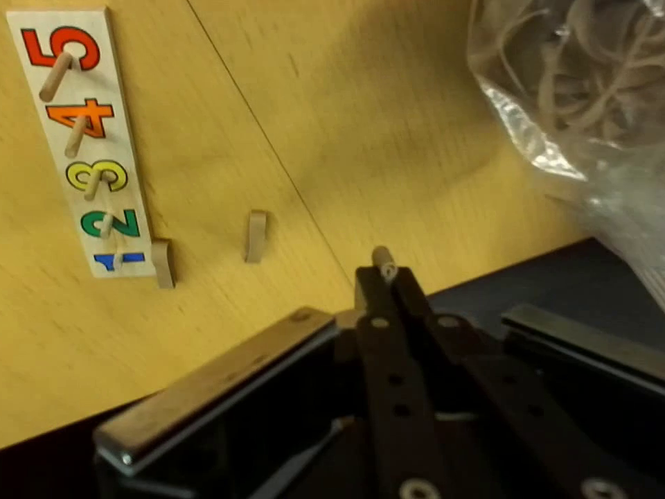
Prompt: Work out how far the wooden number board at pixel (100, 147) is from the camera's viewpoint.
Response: Around 33.1 centimeters.

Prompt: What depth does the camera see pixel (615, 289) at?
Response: Around 50.2 centimeters.

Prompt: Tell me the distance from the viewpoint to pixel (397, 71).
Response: Around 34.1 centimeters.

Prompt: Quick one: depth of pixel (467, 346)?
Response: Around 11.8 centimeters.

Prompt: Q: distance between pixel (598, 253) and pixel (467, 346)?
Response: Around 43.7 centimeters.

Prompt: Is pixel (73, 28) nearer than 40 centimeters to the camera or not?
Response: Yes.

